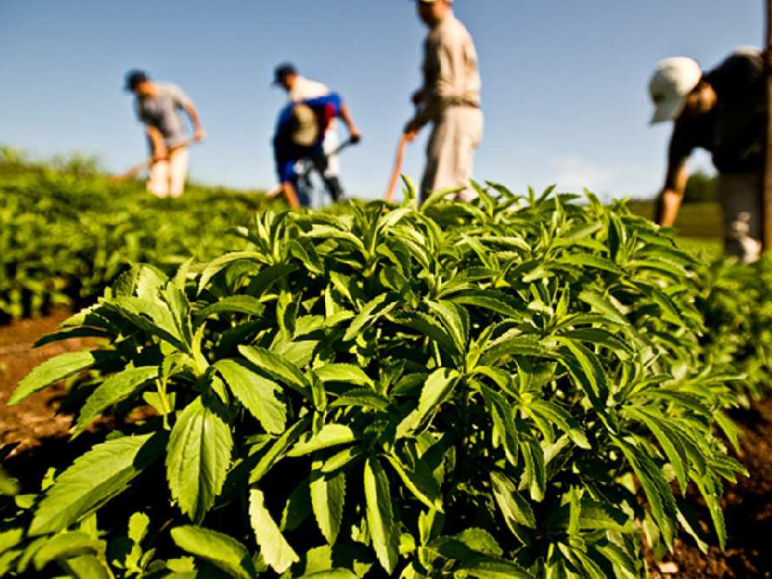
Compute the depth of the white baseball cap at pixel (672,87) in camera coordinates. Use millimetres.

2101 millimetres.

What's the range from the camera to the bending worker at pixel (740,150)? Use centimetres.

235.0 centimetres.

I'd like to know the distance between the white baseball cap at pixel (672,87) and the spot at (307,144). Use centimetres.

208.3 centimetres.

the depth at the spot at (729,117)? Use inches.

90.1 inches.

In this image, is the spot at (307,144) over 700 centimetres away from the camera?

Nope.

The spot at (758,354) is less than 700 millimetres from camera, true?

Nope.

